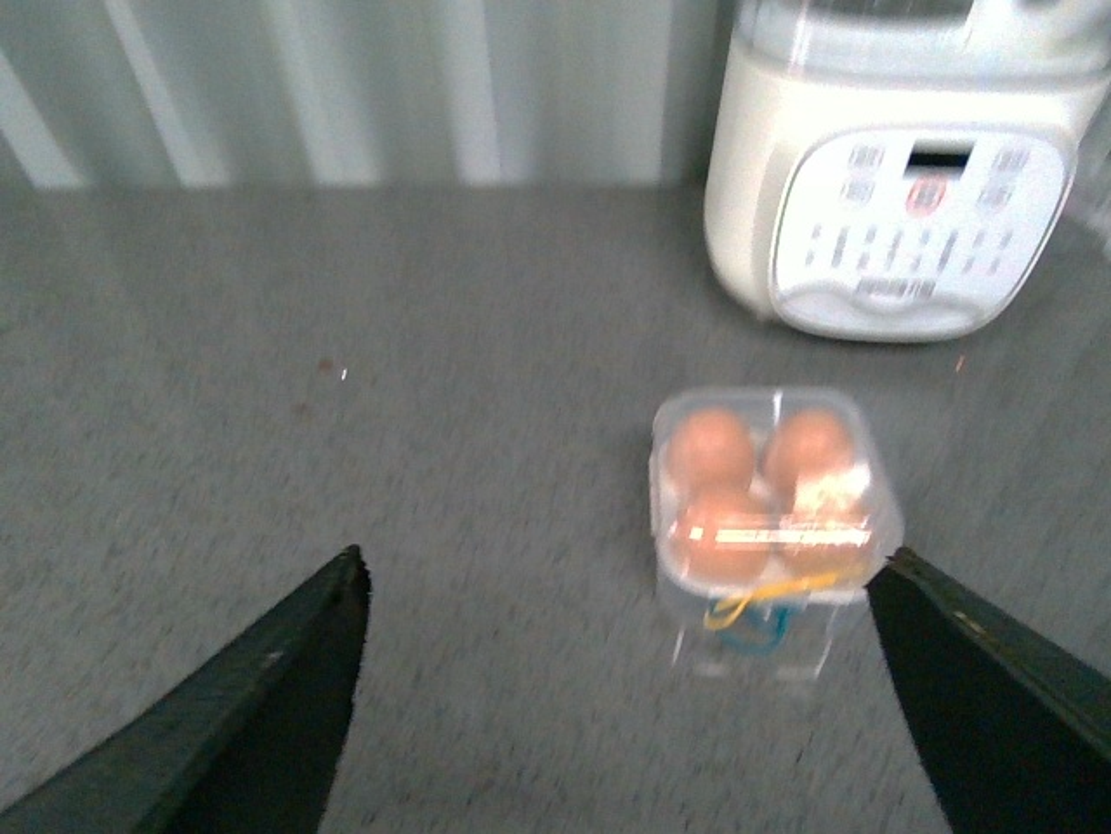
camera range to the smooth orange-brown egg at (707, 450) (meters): 0.31
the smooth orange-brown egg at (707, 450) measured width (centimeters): 4
